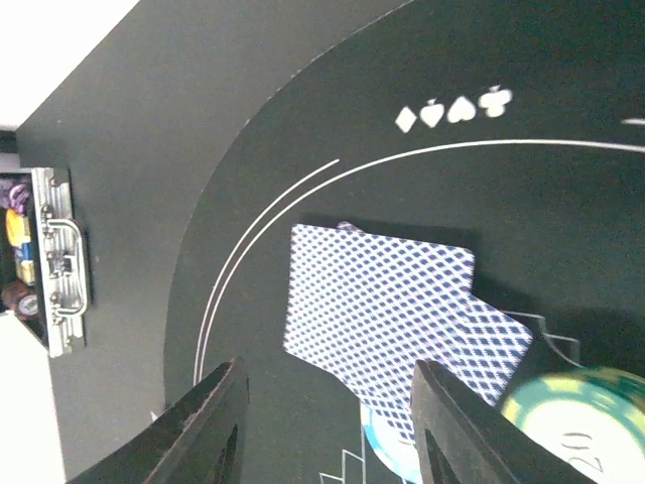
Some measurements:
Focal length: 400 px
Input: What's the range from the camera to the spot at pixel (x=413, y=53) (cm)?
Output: 14.1
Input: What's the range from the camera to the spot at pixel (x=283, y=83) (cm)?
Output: 18.7
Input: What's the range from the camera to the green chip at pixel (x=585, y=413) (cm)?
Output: 10.2
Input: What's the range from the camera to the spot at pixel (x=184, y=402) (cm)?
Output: 6.9
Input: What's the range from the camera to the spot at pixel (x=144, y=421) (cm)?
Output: 35.7
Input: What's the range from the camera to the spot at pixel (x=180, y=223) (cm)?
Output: 26.8
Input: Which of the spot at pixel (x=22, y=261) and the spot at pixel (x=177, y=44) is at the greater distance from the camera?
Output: spot at pixel (x=22, y=261)
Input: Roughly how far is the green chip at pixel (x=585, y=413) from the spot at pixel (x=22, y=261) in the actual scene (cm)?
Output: 61.7
